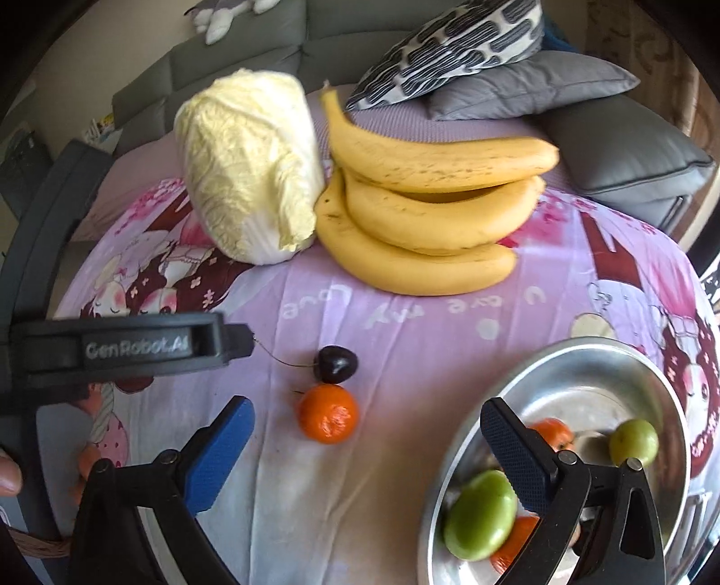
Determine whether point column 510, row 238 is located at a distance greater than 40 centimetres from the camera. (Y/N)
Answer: N.
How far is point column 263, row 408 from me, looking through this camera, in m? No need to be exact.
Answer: 0.18 metres.
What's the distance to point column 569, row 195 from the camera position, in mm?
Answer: 275 millimetres.
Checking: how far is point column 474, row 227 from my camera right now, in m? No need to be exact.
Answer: 0.17 metres.
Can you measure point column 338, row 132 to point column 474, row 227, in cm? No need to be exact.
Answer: 11 centimetres.
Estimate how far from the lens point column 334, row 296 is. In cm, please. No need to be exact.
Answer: 22 centimetres.
